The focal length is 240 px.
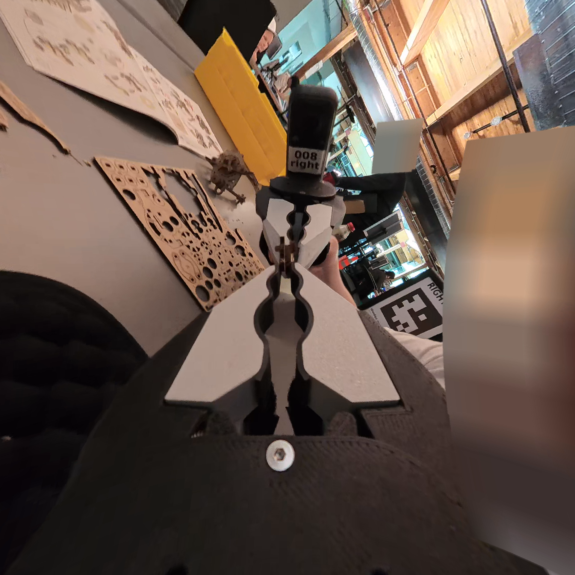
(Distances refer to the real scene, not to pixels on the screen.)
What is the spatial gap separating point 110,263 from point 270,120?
0.490 meters

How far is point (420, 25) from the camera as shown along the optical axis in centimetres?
371.8

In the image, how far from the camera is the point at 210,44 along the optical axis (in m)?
0.867

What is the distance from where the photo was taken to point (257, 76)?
363.5 cm

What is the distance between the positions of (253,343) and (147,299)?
0.117m

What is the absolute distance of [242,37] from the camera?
3.182 ft

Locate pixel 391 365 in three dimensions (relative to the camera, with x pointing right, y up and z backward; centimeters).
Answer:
(3.2, -2.4, -7.4)

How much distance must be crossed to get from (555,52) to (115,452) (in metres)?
3.045

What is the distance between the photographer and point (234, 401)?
0.067 meters

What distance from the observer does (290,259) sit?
0.156 m

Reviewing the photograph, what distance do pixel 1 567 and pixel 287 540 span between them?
0.086 meters

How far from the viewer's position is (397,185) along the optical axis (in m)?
1.567

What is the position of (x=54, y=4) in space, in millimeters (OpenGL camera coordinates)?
(-199, 242, -206)

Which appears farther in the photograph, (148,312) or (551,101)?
(551,101)

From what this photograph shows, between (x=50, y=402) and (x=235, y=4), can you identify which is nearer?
(x=50, y=402)

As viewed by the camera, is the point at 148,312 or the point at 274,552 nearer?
the point at 274,552

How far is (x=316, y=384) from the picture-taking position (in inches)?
2.71

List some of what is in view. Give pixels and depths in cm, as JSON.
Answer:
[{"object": "table", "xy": [62, 233], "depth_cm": 13.4}]
